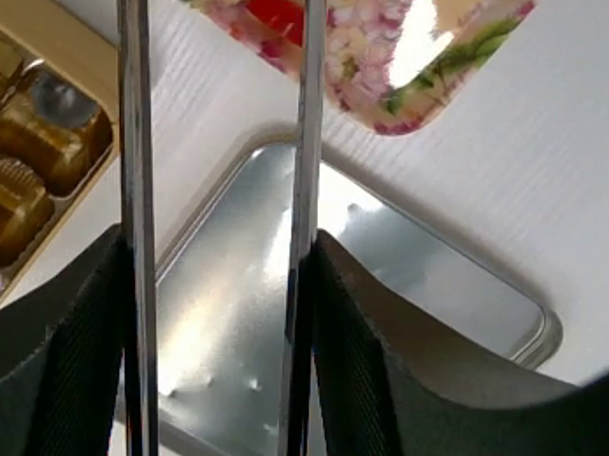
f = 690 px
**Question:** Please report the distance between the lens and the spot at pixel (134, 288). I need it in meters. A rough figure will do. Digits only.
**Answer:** 0.13

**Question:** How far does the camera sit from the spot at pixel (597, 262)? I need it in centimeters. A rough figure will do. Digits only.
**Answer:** 35

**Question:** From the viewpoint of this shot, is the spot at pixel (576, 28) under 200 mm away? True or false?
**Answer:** False

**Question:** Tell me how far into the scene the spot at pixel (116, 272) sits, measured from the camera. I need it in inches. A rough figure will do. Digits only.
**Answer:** 5

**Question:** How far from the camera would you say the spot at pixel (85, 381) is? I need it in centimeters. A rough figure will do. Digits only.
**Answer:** 9

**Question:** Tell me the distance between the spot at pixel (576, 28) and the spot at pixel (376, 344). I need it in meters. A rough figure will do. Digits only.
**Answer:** 0.25

